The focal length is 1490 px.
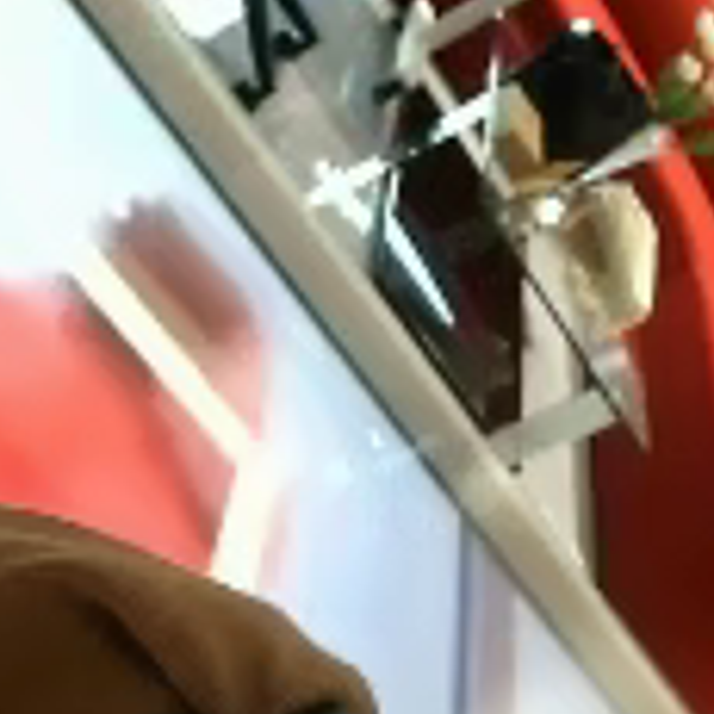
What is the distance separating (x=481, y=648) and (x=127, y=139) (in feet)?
1.18

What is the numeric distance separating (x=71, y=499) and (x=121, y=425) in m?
0.07

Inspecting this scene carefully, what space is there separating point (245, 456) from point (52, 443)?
15.5 cm

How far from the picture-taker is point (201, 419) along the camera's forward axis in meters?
0.72

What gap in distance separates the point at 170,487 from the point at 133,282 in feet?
0.38

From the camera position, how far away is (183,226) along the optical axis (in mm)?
803

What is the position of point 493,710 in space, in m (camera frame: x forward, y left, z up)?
(0.857, -0.079, -0.203)

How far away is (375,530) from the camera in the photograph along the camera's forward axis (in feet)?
2.73

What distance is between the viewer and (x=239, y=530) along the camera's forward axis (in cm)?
70.4

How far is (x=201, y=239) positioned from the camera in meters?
0.81

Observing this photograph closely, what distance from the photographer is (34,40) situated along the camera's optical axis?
75.5 cm

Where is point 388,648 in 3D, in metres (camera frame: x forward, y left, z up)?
(0.780, -0.017, -0.153)

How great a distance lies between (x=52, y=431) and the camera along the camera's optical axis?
608 millimetres

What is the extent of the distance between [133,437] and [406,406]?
1.056 feet

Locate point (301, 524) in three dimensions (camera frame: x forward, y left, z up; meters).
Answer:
(0.760, 0.028, -0.086)

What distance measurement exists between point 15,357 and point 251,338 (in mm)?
218

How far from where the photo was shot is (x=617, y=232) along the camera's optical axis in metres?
2.19

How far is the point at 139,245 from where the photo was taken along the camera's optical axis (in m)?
0.75
